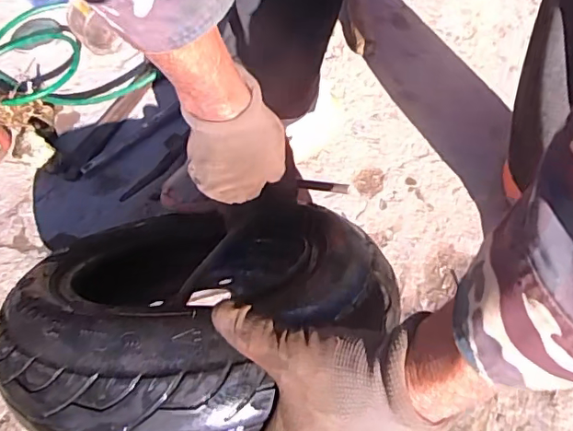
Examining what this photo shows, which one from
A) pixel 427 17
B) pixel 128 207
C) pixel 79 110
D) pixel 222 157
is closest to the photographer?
pixel 222 157

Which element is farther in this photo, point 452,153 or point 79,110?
point 79,110

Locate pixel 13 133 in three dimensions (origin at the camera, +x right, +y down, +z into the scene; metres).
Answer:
(-0.384, -0.114, 0.732)

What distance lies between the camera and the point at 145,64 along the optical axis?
0.81 meters

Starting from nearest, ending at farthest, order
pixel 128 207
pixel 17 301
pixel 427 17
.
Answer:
pixel 17 301 → pixel 128 207 → pixel 427 17

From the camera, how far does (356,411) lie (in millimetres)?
278

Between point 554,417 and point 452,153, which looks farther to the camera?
point 452,153

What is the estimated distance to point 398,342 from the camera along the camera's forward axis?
0.27 m

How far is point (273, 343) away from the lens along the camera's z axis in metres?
0.30

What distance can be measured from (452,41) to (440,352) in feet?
2.21

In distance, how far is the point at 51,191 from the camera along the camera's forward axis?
27.21 inches

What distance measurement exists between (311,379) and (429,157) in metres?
0.47

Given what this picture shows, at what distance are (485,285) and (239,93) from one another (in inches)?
10.14

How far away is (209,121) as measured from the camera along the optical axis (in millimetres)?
429

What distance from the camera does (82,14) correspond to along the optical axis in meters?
0.77

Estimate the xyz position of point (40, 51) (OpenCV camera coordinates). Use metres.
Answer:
(-0.394, -0.263, 0.839)

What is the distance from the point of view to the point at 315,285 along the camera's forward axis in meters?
0.42

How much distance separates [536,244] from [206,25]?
246mm

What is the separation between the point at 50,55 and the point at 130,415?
72.5 cm

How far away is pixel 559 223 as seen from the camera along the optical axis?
201 mm

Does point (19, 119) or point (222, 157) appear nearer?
point (222, 157)

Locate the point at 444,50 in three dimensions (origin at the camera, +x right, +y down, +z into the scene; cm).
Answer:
(23.9, -25.0, 80.5)

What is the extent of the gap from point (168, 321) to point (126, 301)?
0.18m
